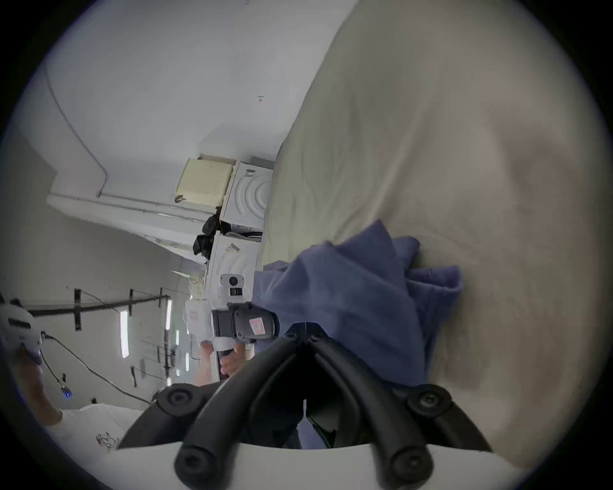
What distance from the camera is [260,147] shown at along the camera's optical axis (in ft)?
4.43

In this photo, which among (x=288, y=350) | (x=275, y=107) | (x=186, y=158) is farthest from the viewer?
(x=186, y=158)

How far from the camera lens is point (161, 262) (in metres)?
4.20

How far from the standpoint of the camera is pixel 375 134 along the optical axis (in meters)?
0.15

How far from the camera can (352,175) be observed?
7.29 inches

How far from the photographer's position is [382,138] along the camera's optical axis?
138 mm

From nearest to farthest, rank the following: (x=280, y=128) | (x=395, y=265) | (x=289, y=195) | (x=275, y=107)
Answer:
(x=395, y=265) < (x=289, y=195) < (x=275, y=107) < (x=280, y=128)

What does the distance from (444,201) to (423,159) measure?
0.115ft

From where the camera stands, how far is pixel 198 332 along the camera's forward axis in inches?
9.68

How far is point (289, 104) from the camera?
928 mm

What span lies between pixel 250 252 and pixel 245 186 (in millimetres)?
539

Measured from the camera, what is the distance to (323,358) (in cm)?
7.1

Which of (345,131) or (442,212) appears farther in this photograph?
(345,131)

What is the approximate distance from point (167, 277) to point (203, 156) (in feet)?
14.76

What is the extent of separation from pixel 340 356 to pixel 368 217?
0.377 feet

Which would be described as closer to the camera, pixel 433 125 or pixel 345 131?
pixel 433 125

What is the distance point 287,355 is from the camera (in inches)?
2.91

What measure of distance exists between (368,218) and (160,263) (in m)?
5.93

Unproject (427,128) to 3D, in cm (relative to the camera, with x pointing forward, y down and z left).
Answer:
(8.9, -8.1, -8.3)

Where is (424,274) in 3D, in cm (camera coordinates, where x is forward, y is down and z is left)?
(9.3, 1.8, -7.0)

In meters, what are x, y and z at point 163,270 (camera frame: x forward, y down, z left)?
(4.199, 0.718, 4.149)

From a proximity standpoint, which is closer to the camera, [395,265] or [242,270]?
[395,265]

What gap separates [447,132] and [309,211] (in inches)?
9.76
